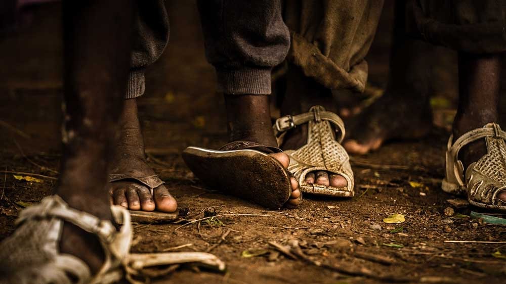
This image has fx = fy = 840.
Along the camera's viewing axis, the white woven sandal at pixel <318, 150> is 121.3 centimeters out.
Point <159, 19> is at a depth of 111.3 centimeters.
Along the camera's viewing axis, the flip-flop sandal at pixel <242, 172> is 108.0 centimeters out.
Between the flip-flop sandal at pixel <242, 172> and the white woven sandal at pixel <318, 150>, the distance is 17.3 centimeters.
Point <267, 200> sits 109.4 centimeters from the camera.
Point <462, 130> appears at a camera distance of 120.2 centimeters.
